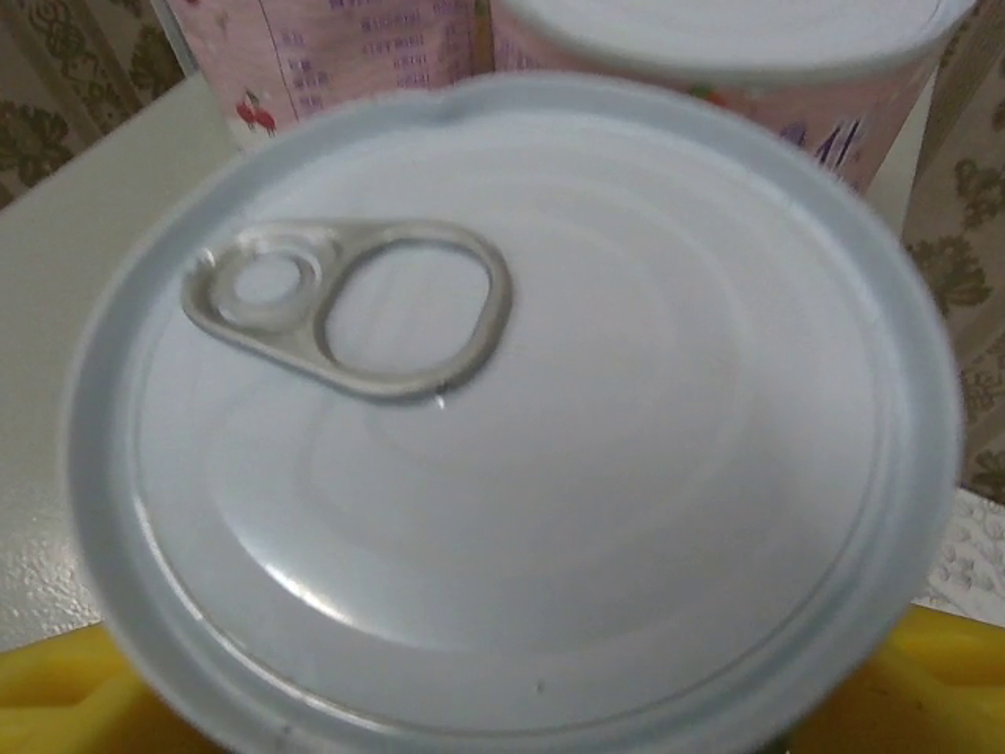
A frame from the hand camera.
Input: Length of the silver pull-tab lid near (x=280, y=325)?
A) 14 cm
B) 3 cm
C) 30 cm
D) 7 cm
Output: B)
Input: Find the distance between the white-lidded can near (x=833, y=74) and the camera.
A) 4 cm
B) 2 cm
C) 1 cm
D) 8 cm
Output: D)
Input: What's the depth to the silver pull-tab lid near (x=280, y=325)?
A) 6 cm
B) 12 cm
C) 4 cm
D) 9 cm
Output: A)
